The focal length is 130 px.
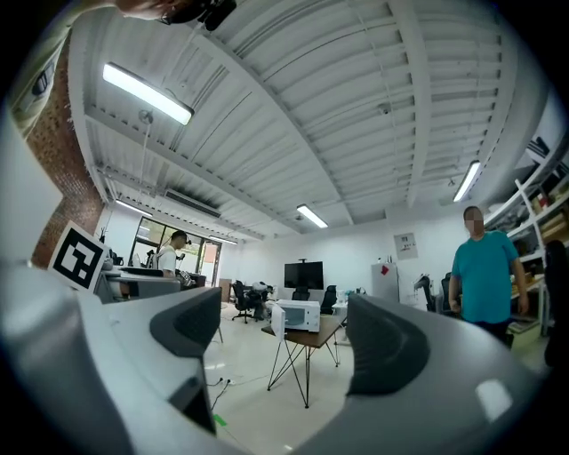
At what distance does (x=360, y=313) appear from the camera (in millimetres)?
62

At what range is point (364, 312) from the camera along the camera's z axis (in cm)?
5.9
